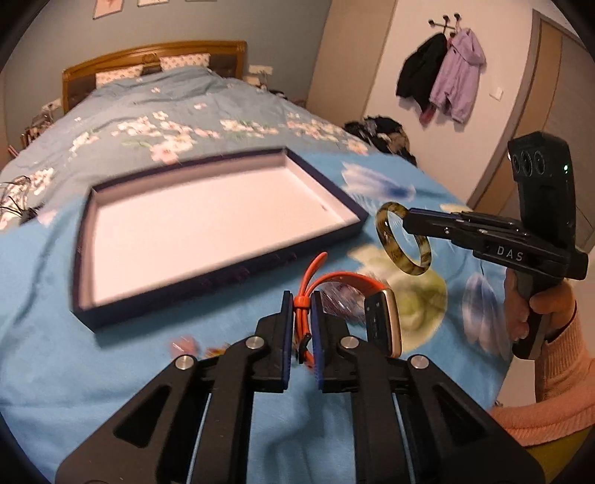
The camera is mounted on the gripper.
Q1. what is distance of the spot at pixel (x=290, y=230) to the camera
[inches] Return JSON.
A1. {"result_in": 10}

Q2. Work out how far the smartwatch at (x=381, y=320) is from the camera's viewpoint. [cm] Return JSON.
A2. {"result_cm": 12}

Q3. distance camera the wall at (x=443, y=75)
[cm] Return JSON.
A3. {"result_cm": 96}

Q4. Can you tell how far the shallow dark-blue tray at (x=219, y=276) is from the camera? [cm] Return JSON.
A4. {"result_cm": 17}

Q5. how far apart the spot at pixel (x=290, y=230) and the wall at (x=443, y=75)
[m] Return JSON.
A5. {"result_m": 1.58}

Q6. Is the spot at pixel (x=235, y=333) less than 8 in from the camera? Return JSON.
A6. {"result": true}

